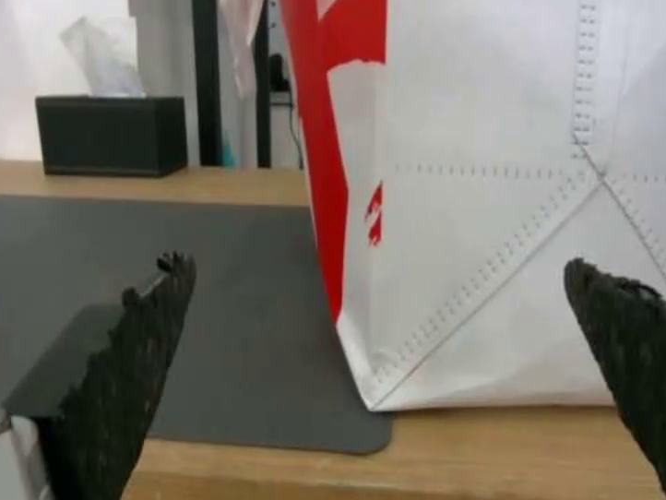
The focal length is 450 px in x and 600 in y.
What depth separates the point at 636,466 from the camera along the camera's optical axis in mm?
210

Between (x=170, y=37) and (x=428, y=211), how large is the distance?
90.9 cm

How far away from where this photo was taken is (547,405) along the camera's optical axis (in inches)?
9.61

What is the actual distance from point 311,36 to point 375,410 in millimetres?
152

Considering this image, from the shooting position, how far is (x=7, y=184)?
0.691m

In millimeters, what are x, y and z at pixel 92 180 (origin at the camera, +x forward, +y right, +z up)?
(731, -385, 84)

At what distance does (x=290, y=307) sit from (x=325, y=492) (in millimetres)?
153

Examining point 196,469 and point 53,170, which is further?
point 53,170

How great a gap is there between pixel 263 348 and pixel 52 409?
225 mm

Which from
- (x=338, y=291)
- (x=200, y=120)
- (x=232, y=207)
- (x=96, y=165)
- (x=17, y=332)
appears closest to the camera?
(x=338, y=291)

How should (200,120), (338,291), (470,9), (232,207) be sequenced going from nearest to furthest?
1. (470,9)
2. (338,291)
3. (232,207)
4. (200,120)

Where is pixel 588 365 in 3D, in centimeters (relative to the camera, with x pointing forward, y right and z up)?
(23.0, 13.5, -4.6)

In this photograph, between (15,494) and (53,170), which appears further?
(53,170)

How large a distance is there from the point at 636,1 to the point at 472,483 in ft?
0.592

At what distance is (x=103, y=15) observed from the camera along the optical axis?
2.720 ft

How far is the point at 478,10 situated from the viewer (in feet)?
0.665

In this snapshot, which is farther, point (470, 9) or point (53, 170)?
point (53, 170)

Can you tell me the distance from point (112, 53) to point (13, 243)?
392 mm

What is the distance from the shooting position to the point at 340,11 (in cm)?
22.2

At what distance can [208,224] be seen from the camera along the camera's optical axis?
52.8 centimetres

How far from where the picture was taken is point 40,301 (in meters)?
0.351

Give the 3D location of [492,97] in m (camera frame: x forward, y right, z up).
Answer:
(0.206, 0.074, 0.053)

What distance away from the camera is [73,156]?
29.88 inches
